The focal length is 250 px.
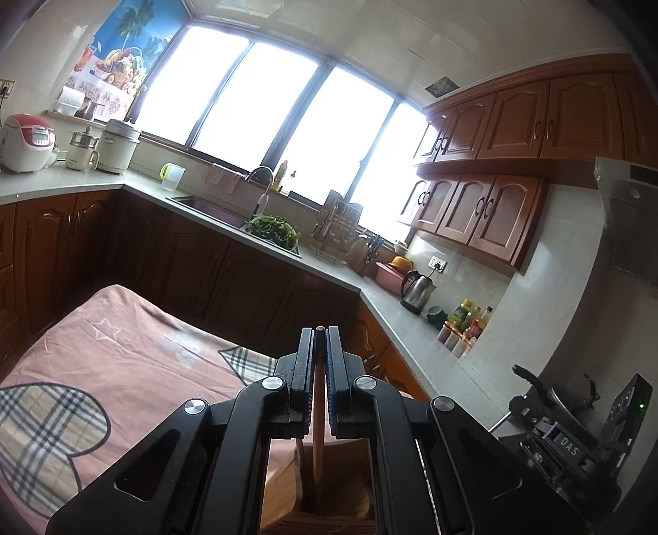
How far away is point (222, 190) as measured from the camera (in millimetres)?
1583

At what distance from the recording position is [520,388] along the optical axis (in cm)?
57.4

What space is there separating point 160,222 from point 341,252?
1113 millimetres

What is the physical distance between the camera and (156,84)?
1.40 m

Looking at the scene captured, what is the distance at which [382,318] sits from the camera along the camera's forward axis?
3.366ft

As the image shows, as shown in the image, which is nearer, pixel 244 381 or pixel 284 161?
pixel 244 381

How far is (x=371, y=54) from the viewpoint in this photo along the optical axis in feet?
4.26

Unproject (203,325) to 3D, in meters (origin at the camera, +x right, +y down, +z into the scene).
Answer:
(-0.630, 0.309, 1.294)

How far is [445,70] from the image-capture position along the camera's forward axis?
1080mm

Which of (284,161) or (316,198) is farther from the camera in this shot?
(316,198)

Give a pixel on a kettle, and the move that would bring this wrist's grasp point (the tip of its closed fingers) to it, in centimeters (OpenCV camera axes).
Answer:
(418, 294), offset (59.8, 11.1, 128.3)

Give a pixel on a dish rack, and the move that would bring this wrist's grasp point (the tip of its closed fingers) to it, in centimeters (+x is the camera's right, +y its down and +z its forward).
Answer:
(337, 231), offset (13.6, -28.4, 148.4)

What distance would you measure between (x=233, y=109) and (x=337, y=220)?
1219mm

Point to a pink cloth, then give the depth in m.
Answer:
(123, 371), 0.276 m

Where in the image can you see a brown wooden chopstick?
(318,432)

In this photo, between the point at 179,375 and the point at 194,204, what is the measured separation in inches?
52.11

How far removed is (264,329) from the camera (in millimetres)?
1342

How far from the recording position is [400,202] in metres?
1.88

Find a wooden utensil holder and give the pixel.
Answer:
[362, 500]

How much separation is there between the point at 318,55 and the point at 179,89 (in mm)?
1166

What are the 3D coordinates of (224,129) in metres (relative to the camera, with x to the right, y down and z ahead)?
(-0.715, -1.089, 1.661)

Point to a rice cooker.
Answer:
(27, 142)

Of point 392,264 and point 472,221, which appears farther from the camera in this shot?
point 392,264
